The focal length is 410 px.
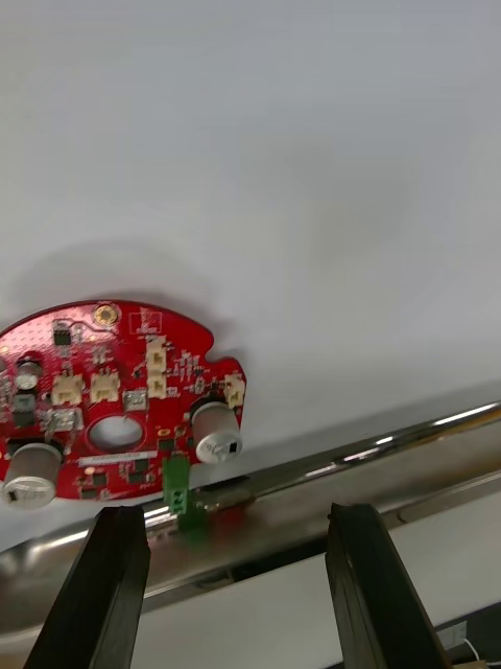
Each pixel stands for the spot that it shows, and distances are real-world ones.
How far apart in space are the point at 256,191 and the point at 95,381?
8.0 cm

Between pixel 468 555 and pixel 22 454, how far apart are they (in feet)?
0.819

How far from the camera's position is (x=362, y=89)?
13.0cm

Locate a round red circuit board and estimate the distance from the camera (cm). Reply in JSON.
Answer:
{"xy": [103, 355], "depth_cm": 12.8}

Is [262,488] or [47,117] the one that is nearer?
[47,117]

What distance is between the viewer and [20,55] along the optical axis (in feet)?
0.355

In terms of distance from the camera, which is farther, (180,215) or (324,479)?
(324,479)

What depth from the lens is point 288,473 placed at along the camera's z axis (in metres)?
0.175

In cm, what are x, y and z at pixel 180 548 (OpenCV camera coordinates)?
(-2.3, 8.6, 15.7)

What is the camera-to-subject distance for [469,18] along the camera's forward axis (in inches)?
5.11

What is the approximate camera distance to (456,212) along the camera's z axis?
15.3cm

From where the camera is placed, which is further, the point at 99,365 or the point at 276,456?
the point at 276,456

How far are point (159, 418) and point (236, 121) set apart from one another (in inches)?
4.02

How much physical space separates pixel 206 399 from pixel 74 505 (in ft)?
0.239

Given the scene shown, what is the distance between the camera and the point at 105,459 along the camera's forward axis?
0.499 ft

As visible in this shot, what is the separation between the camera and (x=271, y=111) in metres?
0.127

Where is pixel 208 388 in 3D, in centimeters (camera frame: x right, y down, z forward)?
(-1.1, 2.2, 14.5)

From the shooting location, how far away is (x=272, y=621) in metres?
0.219
